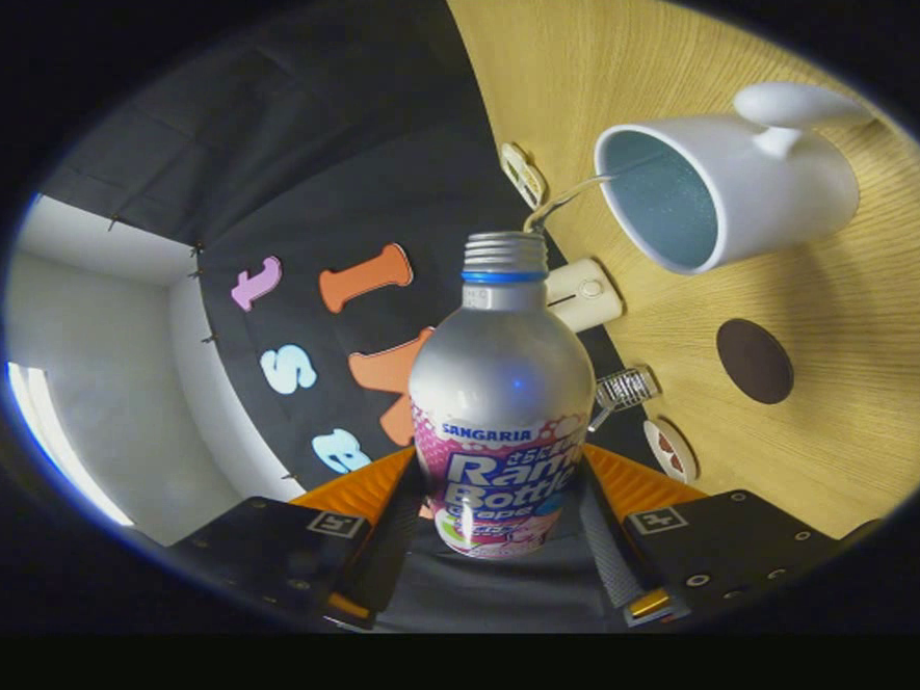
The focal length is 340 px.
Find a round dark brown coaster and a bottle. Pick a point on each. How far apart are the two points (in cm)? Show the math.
Round dark brown coaster: pixel (753, 355), depth ~ 22.4 cm
Bottle: pixel (503, 371), depth ~ 9.4 cm
Offset across the image ~ 22.3 cm
Depth offset = 22.4 - 9.4 = 13.0 cm
Straight-line distance = sqrt(offset across the image**2 + depth offset**2) = sqrt(22.3**2 + 13.0**2) = 25.8 cm
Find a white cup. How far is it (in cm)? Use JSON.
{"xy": [730, 189], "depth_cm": 8.2}
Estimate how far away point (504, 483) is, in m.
0.101
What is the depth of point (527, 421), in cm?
9.4
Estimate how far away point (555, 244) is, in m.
0.716
